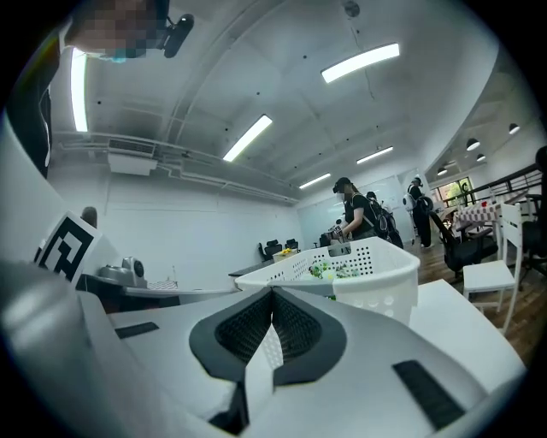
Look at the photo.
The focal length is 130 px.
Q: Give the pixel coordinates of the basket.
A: 363,267
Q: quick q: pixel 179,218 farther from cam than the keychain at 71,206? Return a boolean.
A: no keychain visible
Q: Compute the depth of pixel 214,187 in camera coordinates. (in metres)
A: 3.36
